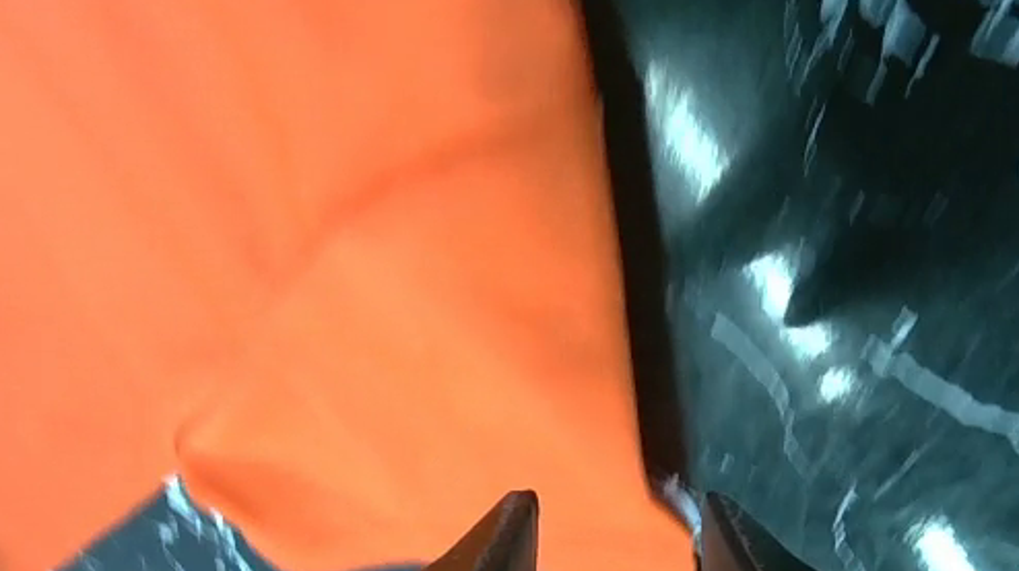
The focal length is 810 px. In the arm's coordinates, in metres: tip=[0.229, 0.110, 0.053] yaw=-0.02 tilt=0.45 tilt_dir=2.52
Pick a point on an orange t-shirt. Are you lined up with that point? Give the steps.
Orange t-shirt: pixel (291, 260)
Going straight down, the gripper lands at: (693, 385)
Offset right in the picture ≈ -0.101 m
Offset up in the picture ≈ 0.018 m
Picture right, in the arm's axes = (cos(yaw), sin(yaw)) = (cos(-0.02), sin(-0.02)) = (1.000, -0.020)
Picture up, in the arm's axes = (-sin(yaw), cos(yaw)) = (0.020, 1.000)
Move = offset right × picture right + offset up × picture up = -0.101 × (1.000, -0.020) + 0.018 × (0.020, 1.000) = (-0.101, 0.020) m
Target = tip + move = (0.229, 0.110) + (-0.101, 0.020) = (0.128, 0.130) m
Distance to move = √((-0.101)² + 0.020²) = 0.103 m
Lined up (within 0.02 m)? 0.103 ≥ 0.02, so no
